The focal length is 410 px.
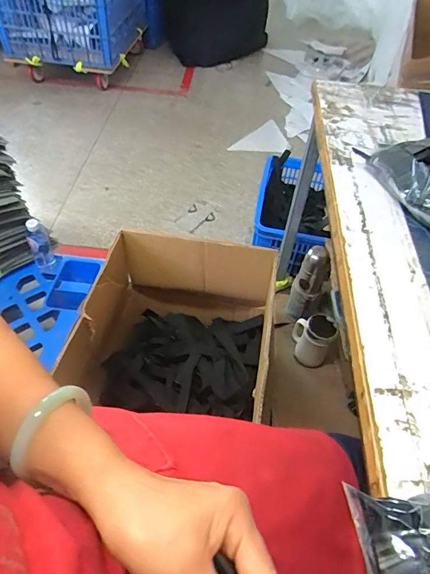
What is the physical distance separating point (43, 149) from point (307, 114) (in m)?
1.37

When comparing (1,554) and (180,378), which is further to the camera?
(180,378)

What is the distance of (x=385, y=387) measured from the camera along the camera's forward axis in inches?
14.80

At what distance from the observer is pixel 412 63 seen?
1.13m

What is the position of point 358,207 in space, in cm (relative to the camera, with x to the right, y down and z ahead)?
(19.7, -10.9, 55.7)

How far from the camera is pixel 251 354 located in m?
0.95

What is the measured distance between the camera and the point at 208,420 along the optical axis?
0.42 meters

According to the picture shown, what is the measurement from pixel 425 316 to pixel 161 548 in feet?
1.15

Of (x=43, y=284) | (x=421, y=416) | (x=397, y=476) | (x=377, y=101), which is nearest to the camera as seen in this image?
(x=397, y=476)

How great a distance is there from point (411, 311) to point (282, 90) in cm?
234.4

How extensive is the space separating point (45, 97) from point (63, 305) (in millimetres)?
1542

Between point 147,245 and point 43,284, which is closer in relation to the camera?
point 147,245

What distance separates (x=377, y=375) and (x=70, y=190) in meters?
1.63

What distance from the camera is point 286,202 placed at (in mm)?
1461

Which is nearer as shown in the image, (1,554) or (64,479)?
(1,554)

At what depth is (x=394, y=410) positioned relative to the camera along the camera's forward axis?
36.1 centimetres

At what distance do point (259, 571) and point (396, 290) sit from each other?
0.33m

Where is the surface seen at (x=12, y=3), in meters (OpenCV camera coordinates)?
(-0.959, -1.339, 1.920)

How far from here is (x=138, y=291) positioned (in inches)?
39.37

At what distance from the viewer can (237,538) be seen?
23.5cm

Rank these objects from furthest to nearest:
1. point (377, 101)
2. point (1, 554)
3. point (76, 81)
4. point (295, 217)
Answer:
point (76, 81) → point (295, 217) → point (377, 101) → point (1, 554)

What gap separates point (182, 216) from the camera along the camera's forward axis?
1.67 m

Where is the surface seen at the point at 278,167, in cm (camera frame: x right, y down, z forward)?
(23.4, -43.7, 148.6)
